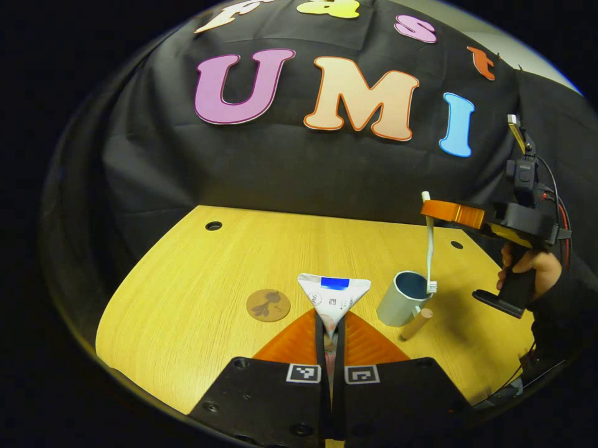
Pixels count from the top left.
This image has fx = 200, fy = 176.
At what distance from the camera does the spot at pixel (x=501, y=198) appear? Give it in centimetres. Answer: 52.0 centimetres
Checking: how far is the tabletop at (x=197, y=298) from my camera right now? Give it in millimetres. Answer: 335 millimetres
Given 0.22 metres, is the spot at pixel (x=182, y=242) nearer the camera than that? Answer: No
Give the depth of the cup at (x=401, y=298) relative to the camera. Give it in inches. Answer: 9.9 inches
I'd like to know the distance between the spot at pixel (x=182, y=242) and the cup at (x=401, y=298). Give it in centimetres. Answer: 54.4 centimetres
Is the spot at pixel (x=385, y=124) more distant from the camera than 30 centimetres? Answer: Yes
